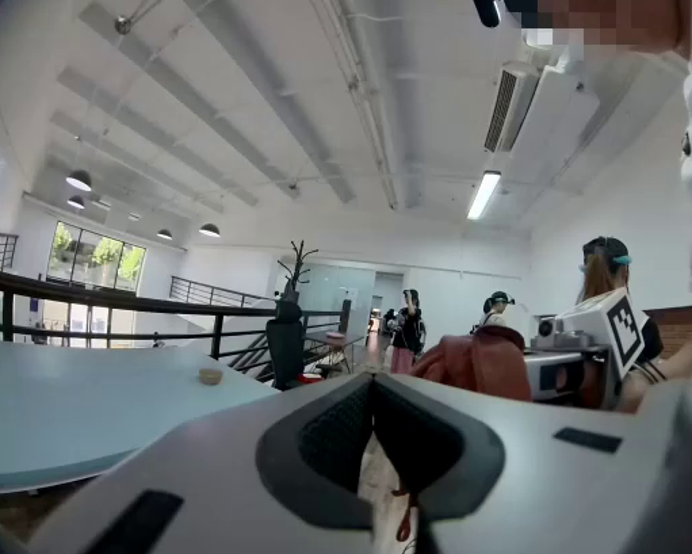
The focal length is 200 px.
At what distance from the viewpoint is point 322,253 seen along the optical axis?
4853 millimetres

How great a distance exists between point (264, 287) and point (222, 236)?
2586mm

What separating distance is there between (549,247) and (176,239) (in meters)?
10.370

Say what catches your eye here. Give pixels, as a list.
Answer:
- ceiling [335,79]

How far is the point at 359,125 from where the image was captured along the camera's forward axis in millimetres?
2517

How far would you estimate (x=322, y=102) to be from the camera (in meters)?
2.240

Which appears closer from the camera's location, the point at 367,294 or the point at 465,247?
the point at 465,247

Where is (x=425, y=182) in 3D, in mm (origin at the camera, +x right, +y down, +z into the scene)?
(1402, -1703, 3273)

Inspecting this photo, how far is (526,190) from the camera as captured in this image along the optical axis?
7.820ft

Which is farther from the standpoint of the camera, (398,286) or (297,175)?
(398,286)

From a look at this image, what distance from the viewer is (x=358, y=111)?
6.548ft

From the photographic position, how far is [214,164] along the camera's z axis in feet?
13.203

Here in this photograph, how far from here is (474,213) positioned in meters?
2.726

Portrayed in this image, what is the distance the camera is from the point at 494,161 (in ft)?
7.116

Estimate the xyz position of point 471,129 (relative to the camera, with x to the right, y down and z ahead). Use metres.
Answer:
(1.521, -1.845, 1.914)

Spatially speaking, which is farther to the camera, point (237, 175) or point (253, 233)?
point (253, 233)

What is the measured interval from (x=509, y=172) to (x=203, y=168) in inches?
240.32

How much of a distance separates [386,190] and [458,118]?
1868 mm
